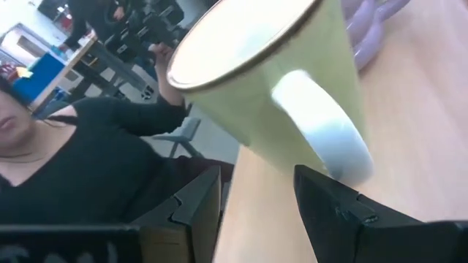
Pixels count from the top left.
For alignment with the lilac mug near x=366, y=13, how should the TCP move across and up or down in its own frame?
90 mm to the right, 78 mm up.
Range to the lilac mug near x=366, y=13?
180 mm.
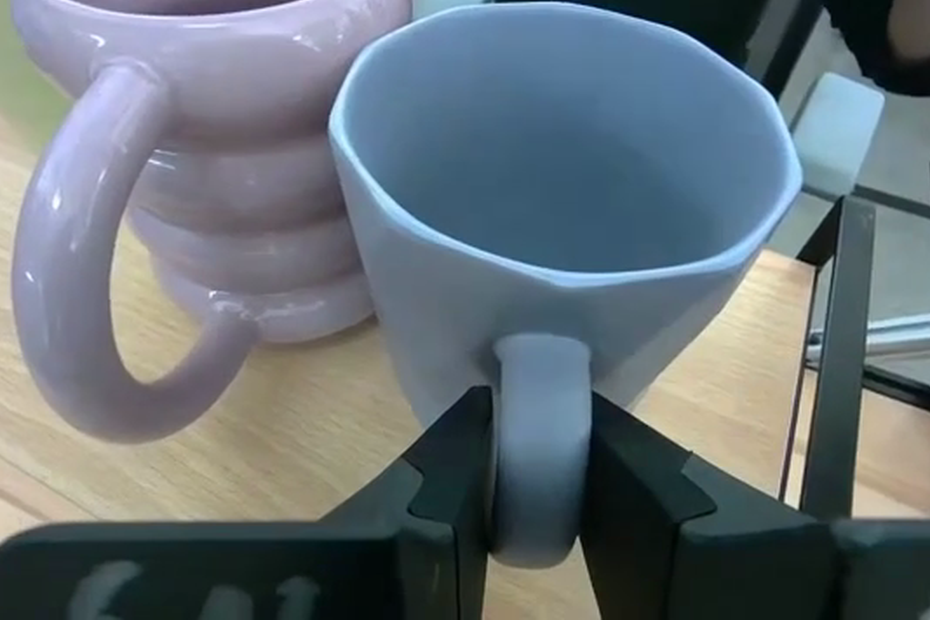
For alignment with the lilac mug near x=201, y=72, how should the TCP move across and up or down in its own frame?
62 mm to the left, 62 mm up.
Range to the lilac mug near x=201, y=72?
108 mm.
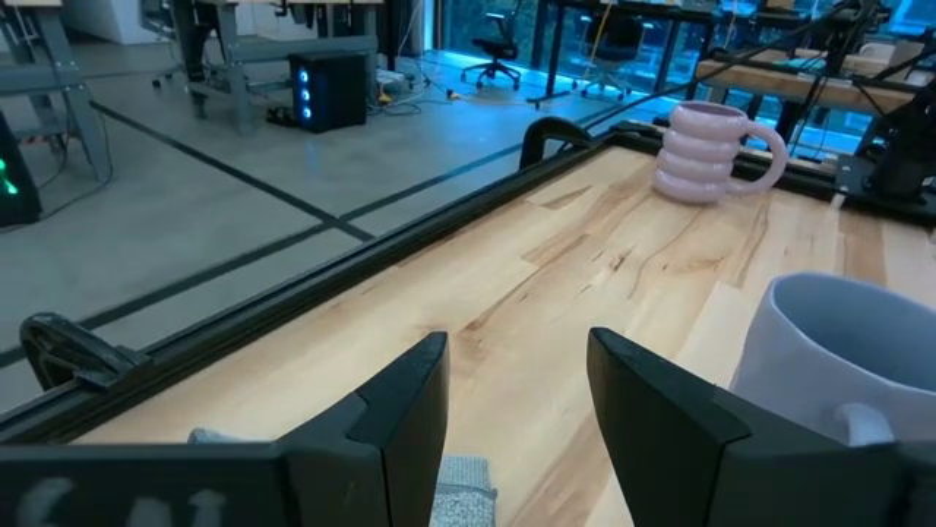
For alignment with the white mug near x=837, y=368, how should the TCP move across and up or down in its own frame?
136 mm to the right, 47 mm down.
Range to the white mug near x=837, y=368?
188 mm.
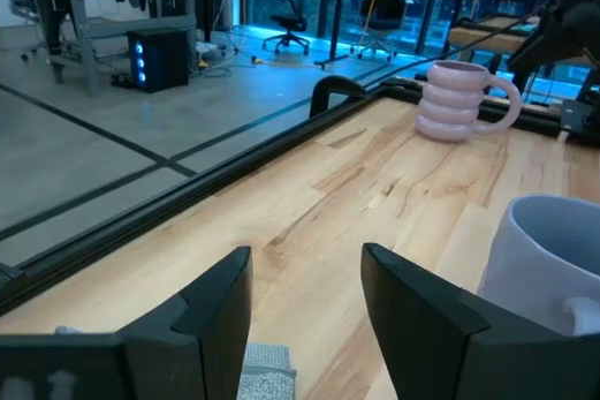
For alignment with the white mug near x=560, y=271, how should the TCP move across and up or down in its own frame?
137 mm to the right, 45 mm down.
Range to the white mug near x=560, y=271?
188 mm.
